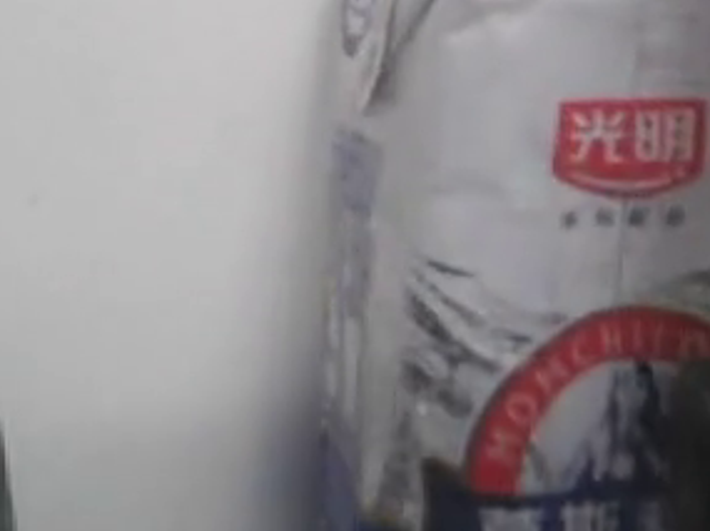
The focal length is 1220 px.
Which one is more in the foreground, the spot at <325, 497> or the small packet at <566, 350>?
The small packet at <566, 350>.
